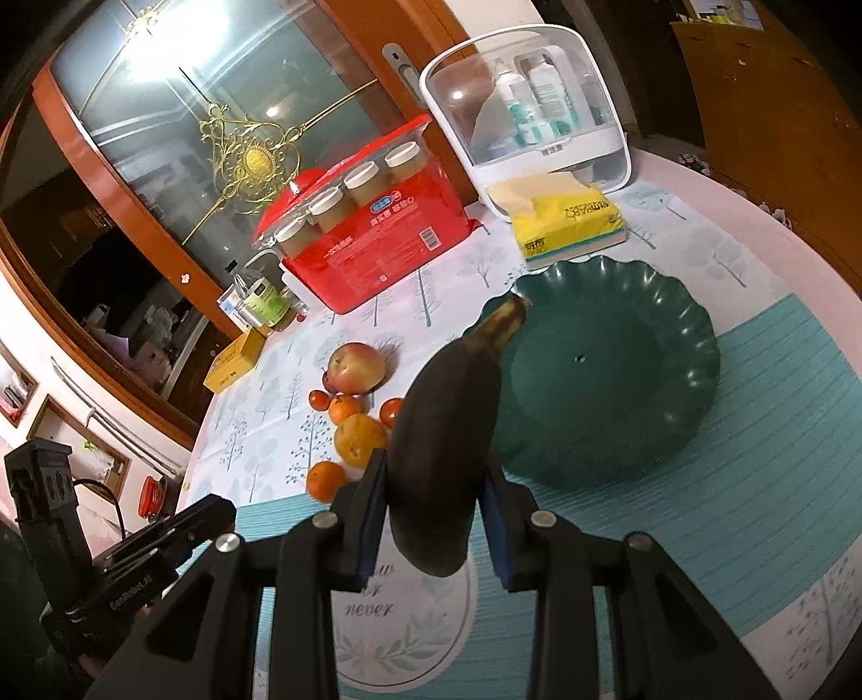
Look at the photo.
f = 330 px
Q: Width across the reddish fruit at pixel (357, 368), please.
A: 71 mm.
Q: nearer the camera? the reddish fruit at pixel (357, 368) or the green plate
A: The green plate.
Q: From the small red tomato at pixel (318, 399), how far is the reddish fruit at pixel (357, 368)?
A: 92 mm.
